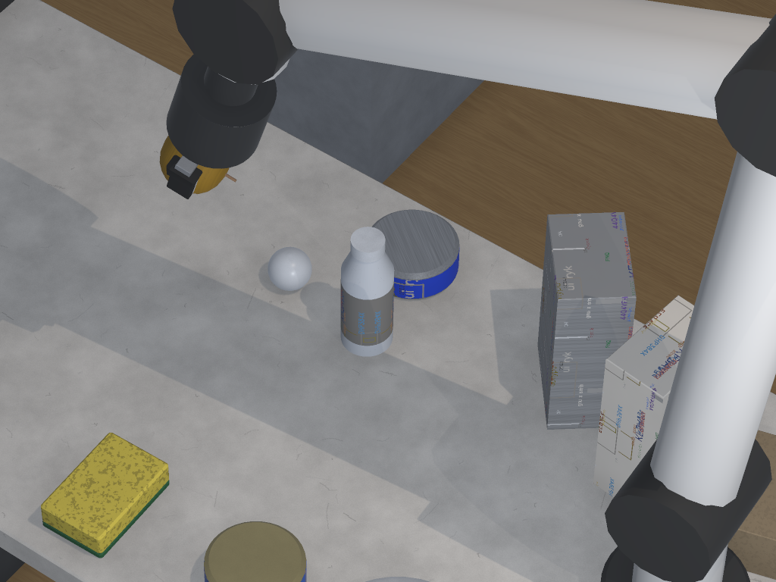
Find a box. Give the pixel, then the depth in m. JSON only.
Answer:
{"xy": [583, 312], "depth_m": 2.626}

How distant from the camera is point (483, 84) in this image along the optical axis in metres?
4.21

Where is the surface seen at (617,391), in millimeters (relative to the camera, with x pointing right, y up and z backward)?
(189, -83, -2595)

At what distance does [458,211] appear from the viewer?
4.05 metres

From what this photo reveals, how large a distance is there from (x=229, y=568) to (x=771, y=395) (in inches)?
20.40

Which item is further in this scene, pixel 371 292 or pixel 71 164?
pixel 71 164

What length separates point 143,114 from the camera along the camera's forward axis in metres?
2.99

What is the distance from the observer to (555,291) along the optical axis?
2.62 meters

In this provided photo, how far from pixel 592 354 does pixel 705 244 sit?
137.9 centimetres

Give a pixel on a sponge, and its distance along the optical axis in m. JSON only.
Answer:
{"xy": [105, 495], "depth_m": 2.655}

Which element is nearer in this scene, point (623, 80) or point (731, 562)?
point (623, 80)

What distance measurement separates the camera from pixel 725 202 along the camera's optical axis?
221.4 cm

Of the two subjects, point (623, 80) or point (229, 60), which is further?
point (229, 60)

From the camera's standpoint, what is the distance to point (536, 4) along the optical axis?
7.220 ft

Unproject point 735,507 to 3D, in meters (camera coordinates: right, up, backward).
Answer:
(0.273, -0.170, -2.469)

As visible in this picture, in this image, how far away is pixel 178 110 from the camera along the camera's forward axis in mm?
2482

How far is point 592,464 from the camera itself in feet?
8.92

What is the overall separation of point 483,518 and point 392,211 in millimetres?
361

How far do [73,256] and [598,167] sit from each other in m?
1.37
